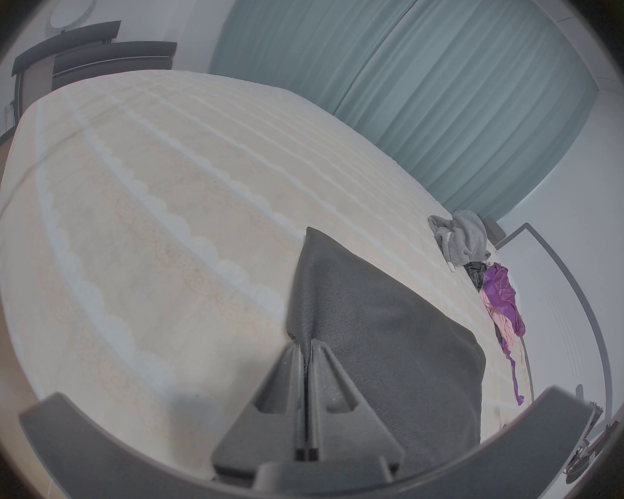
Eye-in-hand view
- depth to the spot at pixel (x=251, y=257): 5.2 inches.
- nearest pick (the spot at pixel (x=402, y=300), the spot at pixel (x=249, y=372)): The spot at pixel (x=249, y=372).
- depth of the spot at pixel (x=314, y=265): 5.7 inches.
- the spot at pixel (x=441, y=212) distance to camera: 32.4 inches.
